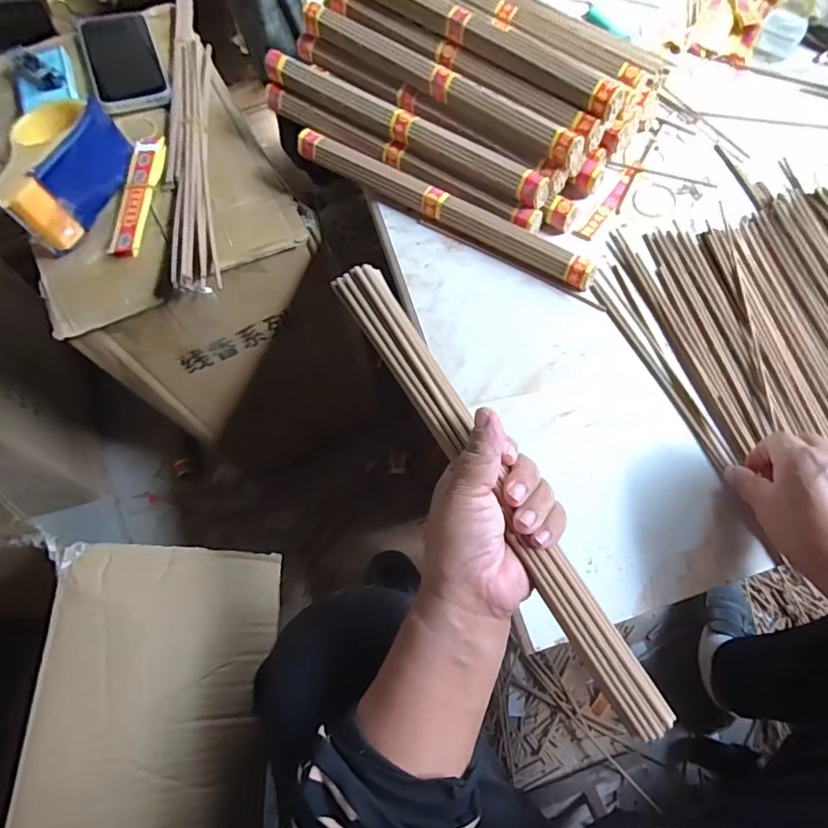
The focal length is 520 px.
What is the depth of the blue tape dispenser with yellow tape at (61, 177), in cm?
51.3
